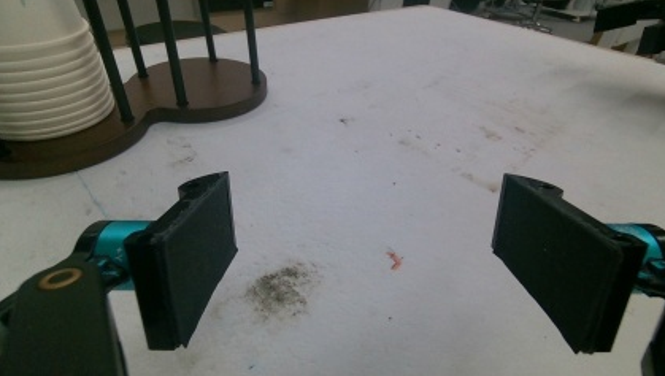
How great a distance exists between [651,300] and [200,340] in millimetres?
196

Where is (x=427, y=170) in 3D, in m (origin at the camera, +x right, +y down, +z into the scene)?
(0.062, -0.011, 0.224)

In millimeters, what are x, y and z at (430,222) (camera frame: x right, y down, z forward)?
(53, 19, 185)

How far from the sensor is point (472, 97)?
0.326 meters

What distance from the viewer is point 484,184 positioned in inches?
8.53

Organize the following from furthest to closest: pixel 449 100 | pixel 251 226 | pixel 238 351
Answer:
pixel 449 100
pixel 251 226
pixel 238 351

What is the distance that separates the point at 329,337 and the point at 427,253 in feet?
0.215

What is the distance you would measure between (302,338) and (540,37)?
632 mm

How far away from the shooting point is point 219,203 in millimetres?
96

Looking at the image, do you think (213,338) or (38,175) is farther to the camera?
(38,175)

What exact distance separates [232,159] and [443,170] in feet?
0.447

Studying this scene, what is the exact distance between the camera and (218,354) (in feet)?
0.400

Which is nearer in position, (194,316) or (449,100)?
(194,316)

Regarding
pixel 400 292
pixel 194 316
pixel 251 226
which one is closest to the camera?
pixel 194 316

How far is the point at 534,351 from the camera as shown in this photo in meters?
0.132

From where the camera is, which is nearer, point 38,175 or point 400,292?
point 400,292

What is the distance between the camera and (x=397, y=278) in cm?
15.4

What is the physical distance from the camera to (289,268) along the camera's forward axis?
154 millimetres

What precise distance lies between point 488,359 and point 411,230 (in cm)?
6.8

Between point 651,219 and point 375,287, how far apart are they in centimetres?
18.1

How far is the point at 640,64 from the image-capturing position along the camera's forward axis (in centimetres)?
48.5

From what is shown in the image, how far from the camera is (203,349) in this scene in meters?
0.123

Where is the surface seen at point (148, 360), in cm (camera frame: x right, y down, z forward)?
(-6.4, 6.0, 11.8)
